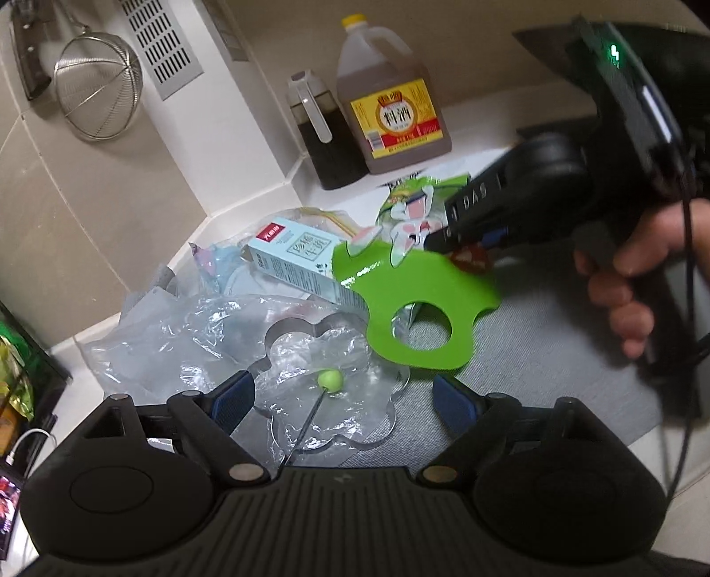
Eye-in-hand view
Does the surface at (602, 205) fall at a range of less than 5 centimetres from the camera?
Answer:
nope
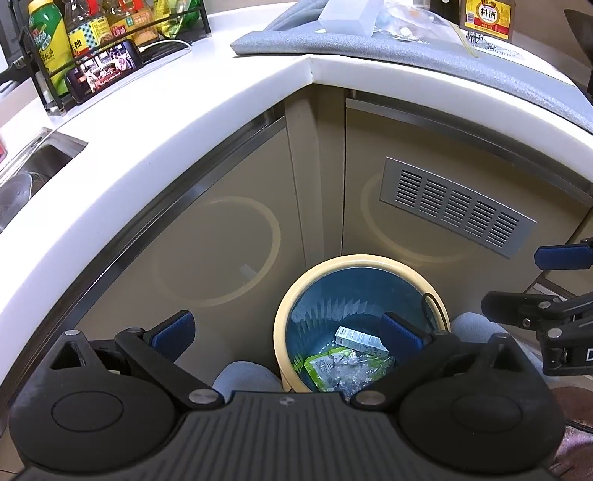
Does the surface at (113, 232) fall at a range of less than 42 centimetres from the camera?
Answer:
yep
